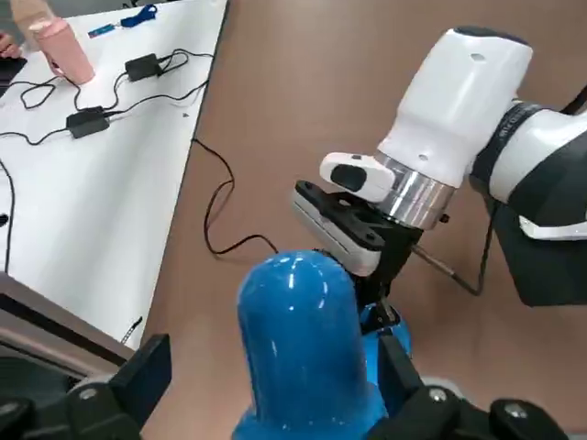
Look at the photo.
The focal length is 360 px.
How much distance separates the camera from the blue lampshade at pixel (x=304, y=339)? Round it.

~6in.

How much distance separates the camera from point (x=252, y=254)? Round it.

~22in.

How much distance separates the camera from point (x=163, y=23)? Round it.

~45in.

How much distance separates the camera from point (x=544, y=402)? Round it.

~16in.

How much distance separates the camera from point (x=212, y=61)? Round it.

~37in.

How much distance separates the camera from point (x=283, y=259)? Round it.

~6in.

